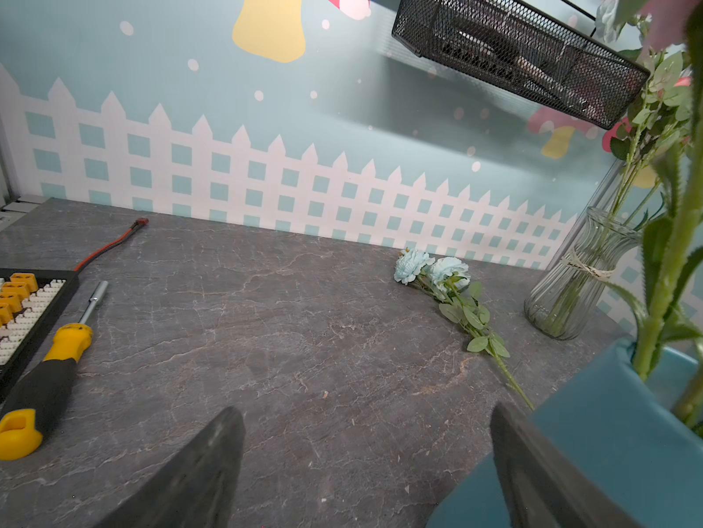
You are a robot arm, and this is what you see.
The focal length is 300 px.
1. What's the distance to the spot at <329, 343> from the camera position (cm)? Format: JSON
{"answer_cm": 38.2}
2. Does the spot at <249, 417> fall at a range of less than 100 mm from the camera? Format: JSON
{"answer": false}
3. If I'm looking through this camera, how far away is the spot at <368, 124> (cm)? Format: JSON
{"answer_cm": 54.9}
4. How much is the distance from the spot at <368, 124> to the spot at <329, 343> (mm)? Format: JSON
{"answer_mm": 385}
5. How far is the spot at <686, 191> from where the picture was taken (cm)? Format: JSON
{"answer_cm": 9.2}
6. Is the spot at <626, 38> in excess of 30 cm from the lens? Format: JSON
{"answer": true}
